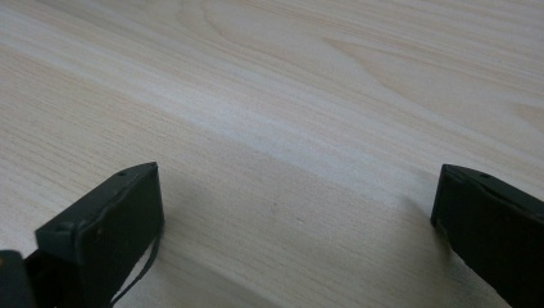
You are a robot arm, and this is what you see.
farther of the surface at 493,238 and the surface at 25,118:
The surface at 25,118.
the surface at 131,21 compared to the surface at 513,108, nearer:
The surface at 513,108.
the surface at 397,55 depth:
13.3 cm.
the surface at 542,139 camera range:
11.2 cm.
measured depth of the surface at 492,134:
11.3 cm.
